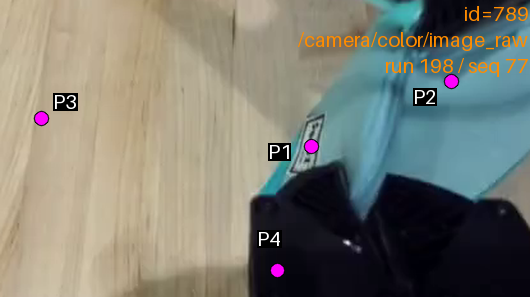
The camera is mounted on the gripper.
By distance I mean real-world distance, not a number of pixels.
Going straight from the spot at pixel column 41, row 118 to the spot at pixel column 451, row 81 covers 258 mm.
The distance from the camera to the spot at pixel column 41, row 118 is 313 mm.
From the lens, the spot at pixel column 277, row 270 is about 134 mm away.
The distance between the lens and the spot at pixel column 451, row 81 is 199 mm.
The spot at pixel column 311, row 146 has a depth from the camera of 214 mm.
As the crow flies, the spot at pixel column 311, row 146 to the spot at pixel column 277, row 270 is 90 mm.
